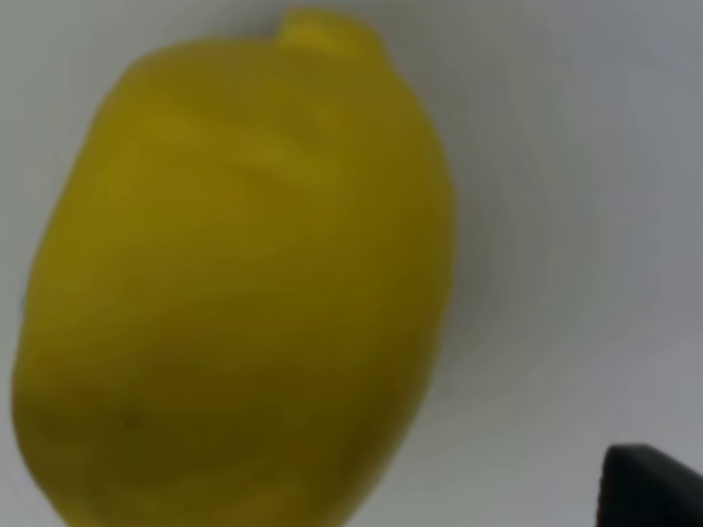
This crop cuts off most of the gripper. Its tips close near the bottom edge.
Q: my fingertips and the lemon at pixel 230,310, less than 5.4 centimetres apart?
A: Yes
